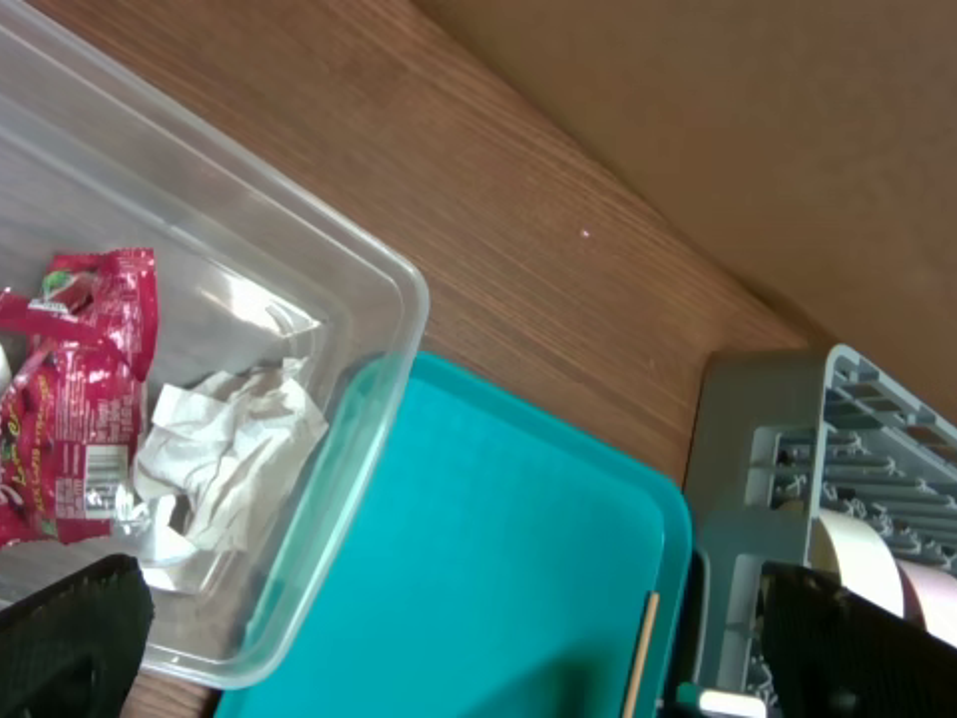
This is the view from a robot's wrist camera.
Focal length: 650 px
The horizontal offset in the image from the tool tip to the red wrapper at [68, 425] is seventeen centimetres to the left.
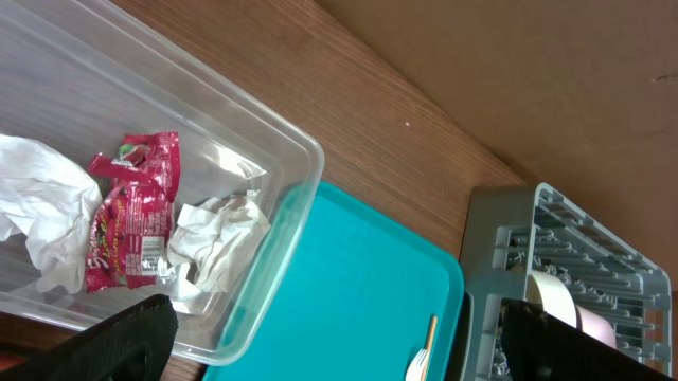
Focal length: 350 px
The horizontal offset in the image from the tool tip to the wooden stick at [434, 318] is thirteen centimetres to the right.
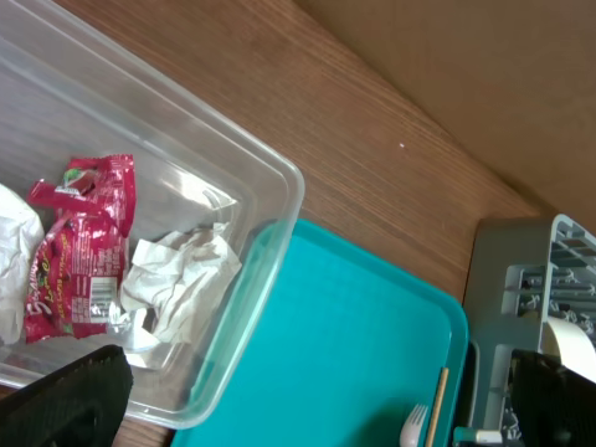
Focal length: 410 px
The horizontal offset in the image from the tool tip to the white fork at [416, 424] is ten centimetres to the right.
